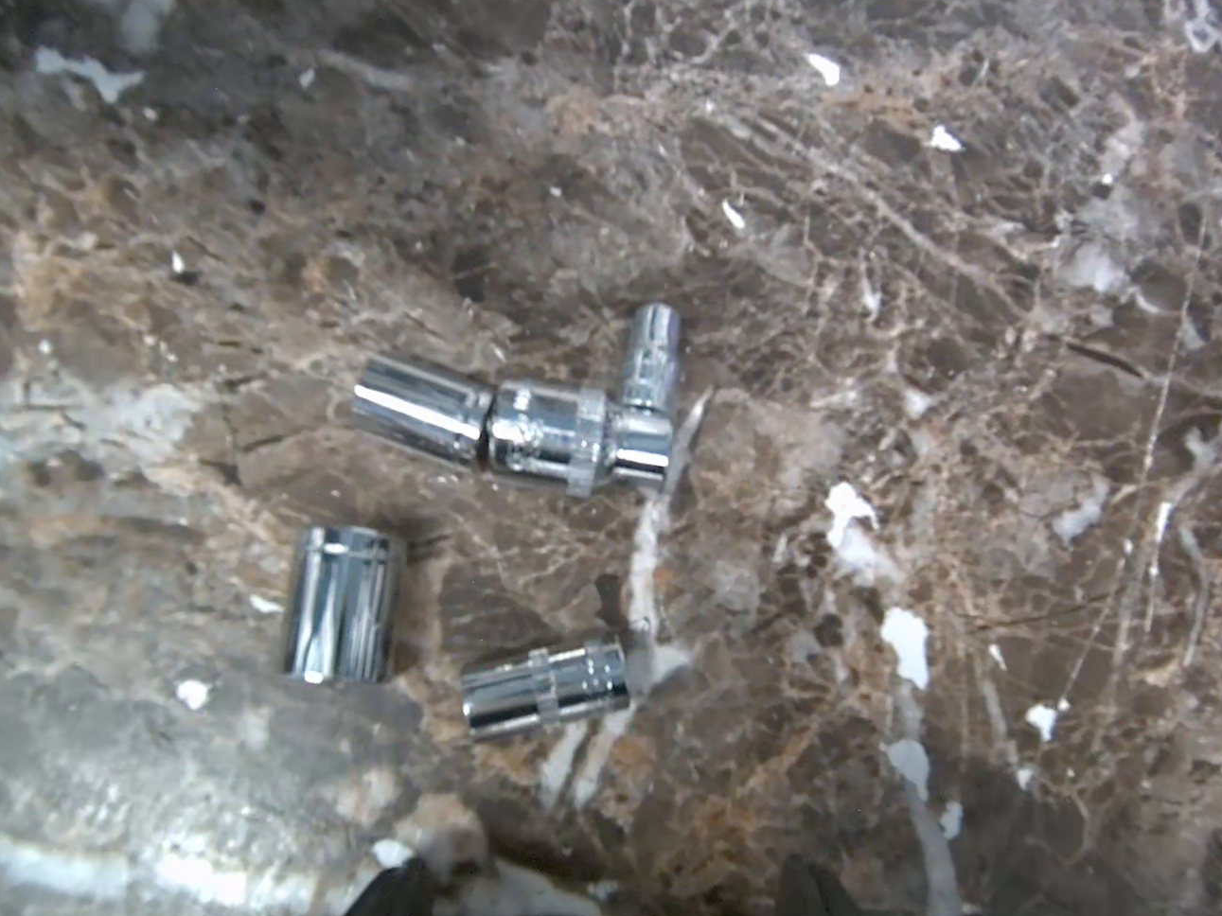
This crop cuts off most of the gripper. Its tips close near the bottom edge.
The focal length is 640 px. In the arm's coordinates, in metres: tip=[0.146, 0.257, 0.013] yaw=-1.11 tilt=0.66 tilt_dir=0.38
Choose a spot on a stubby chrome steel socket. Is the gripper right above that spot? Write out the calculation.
Stubby chrome steel socket: pixel (550, 687)
Where the gripper would land: (596, 874)
Error right in the image: about -0.008 m
Error up in the image: about 0.027 m
Image right, in the arm's axes = (cos(yaw), sin(yaw)) = (cos(-1.11), sin(-1.11)) = (0.445, -0.896)
Image up, in the arm's axes = (-sin(yaw), cos(yaw)) = (0.896, 0.445)
Move = error right * image right + error up * image up = -0.008 * (0.445, -0.896) + 0.027 * (0.896, 0.445) = (0.021, 0.019) m
Target = tip + move = (0.146, 0.257) + (0.021, 0.019) = (0.167, 0.276) m
Length of the move = sqrt(0.021^2 + 0.019^2) = 0.028 m
Lined up (within 0.02 m)? 0.028 >= 0.02, so no
